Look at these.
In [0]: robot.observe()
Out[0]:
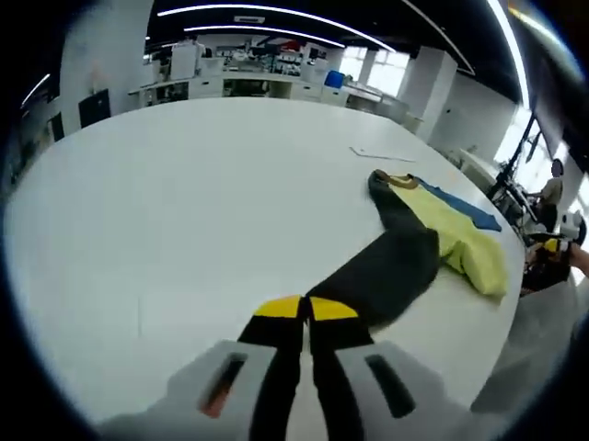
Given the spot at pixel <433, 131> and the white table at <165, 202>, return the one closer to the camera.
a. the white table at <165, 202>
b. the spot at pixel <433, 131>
a
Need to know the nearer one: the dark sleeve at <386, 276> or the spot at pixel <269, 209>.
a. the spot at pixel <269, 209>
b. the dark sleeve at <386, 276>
b
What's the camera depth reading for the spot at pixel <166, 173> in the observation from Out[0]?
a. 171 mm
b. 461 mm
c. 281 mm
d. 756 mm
c
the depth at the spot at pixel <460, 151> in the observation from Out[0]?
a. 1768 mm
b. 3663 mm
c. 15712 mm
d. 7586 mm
a
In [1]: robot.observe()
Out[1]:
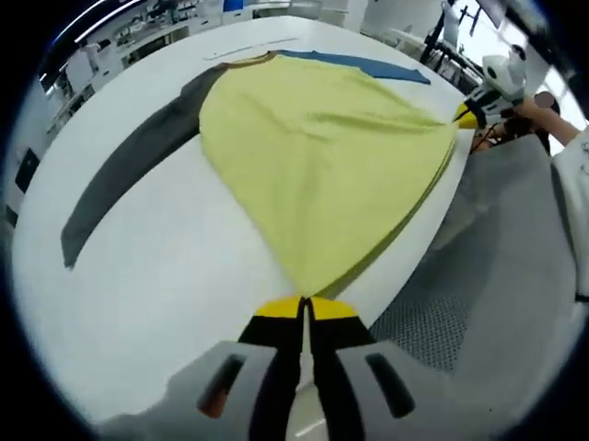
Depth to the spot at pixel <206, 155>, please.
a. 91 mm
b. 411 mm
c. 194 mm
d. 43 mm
c
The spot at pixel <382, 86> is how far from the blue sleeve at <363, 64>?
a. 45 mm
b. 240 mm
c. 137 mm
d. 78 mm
c
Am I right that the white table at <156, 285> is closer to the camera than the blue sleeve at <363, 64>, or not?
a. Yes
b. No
a
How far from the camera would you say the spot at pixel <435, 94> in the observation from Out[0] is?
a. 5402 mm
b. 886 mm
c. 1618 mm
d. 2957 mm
d
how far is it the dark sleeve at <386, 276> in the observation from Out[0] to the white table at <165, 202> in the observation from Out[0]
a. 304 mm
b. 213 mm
a
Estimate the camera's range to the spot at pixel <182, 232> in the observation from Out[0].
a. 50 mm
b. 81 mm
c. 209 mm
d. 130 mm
c
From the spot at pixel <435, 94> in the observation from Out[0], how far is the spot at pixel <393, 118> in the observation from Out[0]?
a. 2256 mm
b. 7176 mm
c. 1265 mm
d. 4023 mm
a
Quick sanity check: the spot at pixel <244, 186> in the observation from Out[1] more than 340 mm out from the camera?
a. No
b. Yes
a
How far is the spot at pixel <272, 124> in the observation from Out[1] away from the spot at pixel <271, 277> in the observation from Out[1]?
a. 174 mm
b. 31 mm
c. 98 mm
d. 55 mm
a
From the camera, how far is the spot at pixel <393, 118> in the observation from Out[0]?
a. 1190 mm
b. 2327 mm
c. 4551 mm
b
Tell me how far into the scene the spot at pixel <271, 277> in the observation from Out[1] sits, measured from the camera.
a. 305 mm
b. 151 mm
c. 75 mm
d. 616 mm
b
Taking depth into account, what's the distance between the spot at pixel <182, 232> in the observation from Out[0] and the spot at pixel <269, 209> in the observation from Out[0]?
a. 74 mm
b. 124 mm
b
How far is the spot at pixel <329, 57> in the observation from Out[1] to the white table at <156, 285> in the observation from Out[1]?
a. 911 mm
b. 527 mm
b
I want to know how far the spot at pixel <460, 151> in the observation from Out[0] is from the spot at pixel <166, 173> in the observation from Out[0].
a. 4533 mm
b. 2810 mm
b
